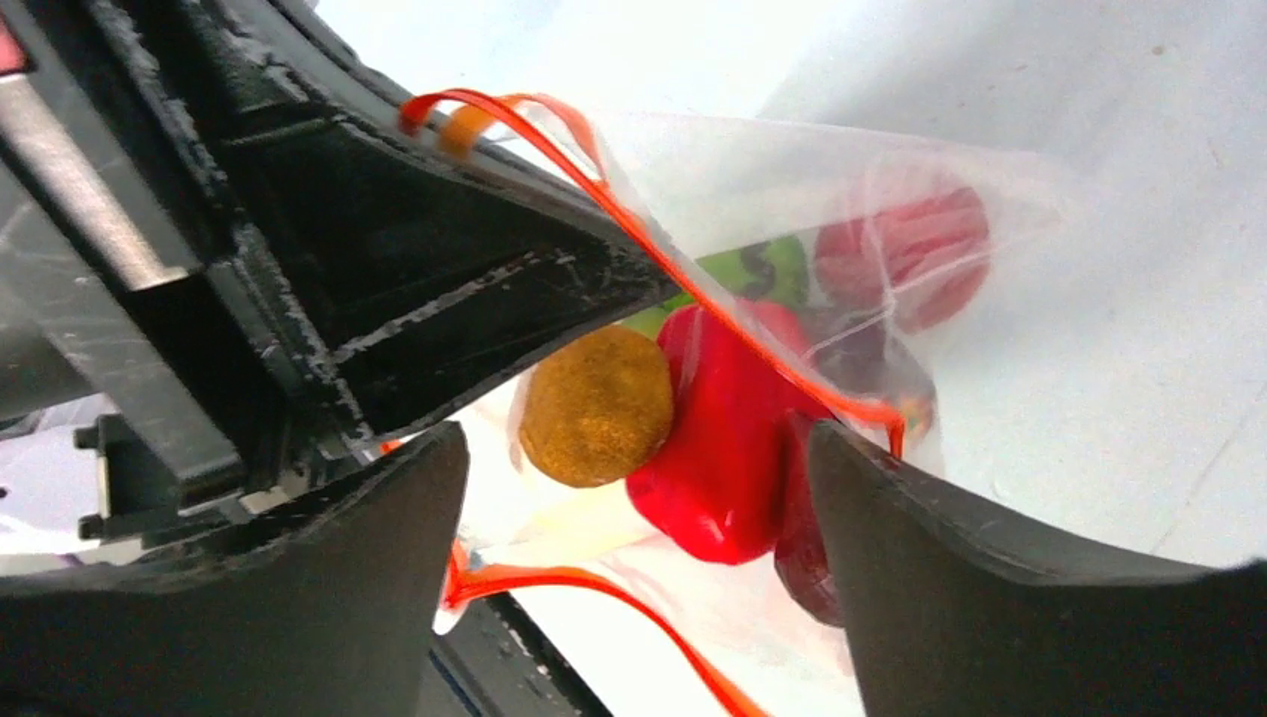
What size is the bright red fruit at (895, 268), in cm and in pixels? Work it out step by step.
Real size ≈ 8.4 cm
Edges: (832, 296), (988, 229)
Size in pixels = √((988 − 832)² + (296 − 229)²) = 170 px
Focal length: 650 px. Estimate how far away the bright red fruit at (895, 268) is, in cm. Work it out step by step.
Depth = focal length × real size / size in pixels = 650 × 8.4 / 170 = 32.1 cm
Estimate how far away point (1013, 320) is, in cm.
31.8
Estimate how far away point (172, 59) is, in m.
0.091
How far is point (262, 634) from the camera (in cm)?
7.0
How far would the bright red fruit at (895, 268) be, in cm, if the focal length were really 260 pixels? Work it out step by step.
Depth = focal length × real size / size in pixels = 260 × 8.4 / 170 = 12.8 cm
